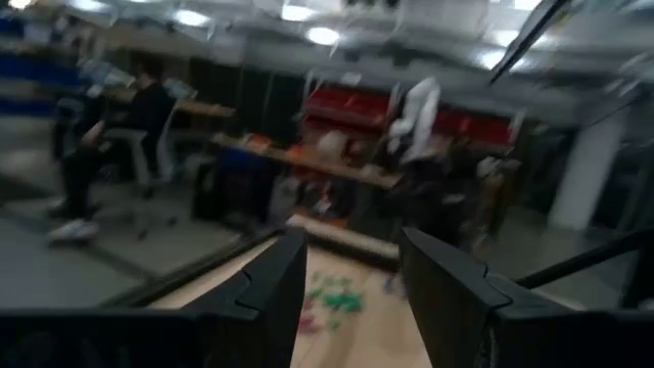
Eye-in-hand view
Along the viewing direction, how far away is point 380,335, in m? Answer: 0.50 m
Between point 206,199 and point 52,91, which is further from where the shot was taken? Answer: point 52,91
Point 472,322: more than 0.1 m from the lens or not? Answer: no
Length of the straight line joining point 380,335 and point 567,119, in m? Answer: 4.61 m
